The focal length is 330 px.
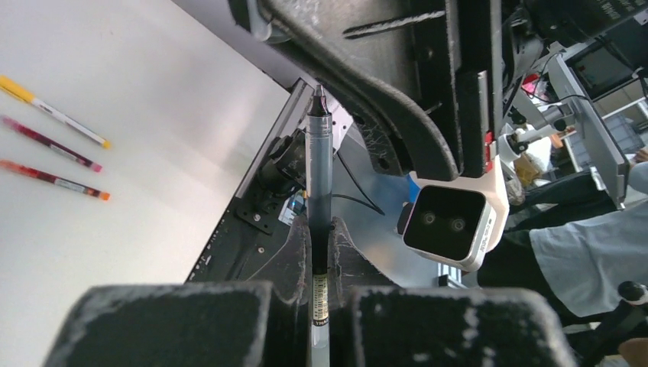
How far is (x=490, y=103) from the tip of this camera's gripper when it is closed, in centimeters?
9.7

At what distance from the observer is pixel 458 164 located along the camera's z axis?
0.16 m

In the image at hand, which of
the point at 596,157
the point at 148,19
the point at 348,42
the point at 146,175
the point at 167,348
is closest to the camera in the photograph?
the point at 167,348

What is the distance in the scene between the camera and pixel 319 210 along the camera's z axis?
126mm

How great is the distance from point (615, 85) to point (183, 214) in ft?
17.79

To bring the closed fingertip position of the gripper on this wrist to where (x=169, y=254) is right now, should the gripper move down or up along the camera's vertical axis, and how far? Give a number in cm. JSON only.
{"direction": "down", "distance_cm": 7.7}

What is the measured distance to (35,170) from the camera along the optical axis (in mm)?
390

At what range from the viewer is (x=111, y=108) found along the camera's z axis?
48.2cm

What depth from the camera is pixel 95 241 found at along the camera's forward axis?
398 millimetres

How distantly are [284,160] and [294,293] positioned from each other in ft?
1.35

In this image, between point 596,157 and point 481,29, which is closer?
point 481,29

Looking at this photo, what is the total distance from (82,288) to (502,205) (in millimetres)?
434

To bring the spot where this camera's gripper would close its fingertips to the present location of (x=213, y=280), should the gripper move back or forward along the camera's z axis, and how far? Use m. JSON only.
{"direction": "forward", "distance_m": 0.312}

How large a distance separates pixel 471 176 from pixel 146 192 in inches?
17.40

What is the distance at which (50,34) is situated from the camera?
18.80 inches

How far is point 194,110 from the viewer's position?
571 mm

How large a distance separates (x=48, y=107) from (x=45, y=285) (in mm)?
231

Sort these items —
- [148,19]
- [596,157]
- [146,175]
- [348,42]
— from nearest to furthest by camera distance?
[348,42], [146,175], [148,19], [596,157]

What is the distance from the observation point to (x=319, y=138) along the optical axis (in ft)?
0.38

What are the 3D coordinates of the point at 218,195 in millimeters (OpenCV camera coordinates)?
(-172, 17, 528)

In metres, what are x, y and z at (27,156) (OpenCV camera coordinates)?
(-0.362, -0.035, 0.395)

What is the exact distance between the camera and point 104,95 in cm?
48.4

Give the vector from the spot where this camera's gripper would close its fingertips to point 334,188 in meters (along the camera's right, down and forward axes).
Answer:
(0.020, -0.010, 0.545)

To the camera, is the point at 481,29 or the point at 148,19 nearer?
the point at 481,29

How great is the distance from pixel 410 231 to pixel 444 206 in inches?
0.99

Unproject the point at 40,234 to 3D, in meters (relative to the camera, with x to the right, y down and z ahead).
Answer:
(-0.325, 0.056, 0.370)

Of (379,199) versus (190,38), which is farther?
(379,199)
